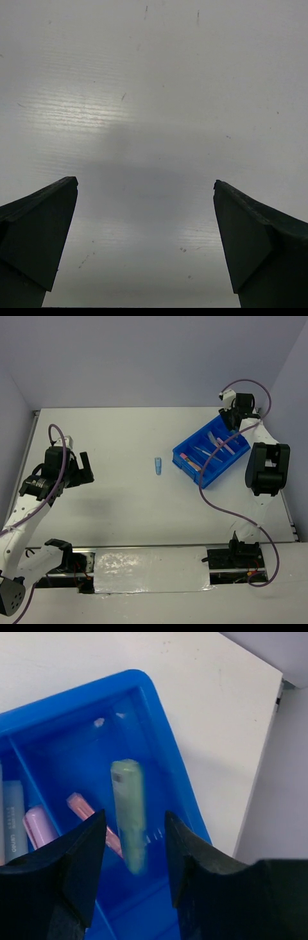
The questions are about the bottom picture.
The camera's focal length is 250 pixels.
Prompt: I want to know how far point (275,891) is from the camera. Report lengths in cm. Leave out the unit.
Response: 3.8

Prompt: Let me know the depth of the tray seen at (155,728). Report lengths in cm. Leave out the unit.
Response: 16.1

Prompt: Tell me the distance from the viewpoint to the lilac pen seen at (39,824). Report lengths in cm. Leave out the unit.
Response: 19.0

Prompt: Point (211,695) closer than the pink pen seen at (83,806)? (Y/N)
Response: N

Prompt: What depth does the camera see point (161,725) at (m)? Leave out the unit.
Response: 0.162

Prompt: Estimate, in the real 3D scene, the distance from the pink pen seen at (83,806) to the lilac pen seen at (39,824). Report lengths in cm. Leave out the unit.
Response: 3.7

